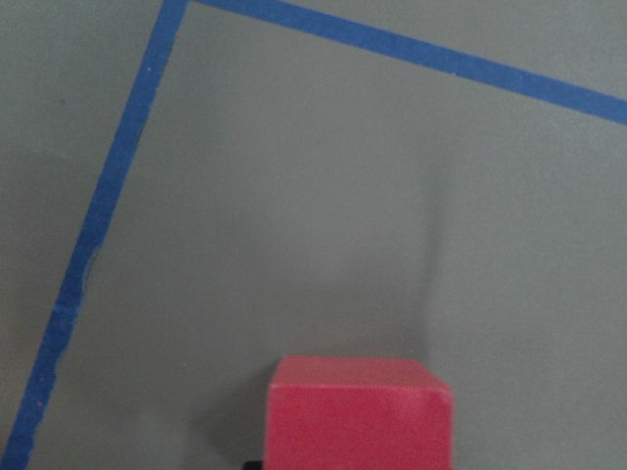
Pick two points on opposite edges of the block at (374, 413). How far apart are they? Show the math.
Actual size ≈ 5.2 cm
Edge pixels: (266, 413), (452, 413)
Size in the image = 452 - 266 = 186 px
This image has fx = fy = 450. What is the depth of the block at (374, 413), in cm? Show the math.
Distance from the camera = focal length * actual size / size in the image = 450 * 5.2 / 186 = 12.6 cm
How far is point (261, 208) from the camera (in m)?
0.182
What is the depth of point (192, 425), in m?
0.174
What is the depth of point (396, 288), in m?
0.178
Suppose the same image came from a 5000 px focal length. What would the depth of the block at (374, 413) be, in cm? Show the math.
Distance from the camera = focal length * actual size / size in the image = 5000 * 5.2 / 186 = 139.8 cm
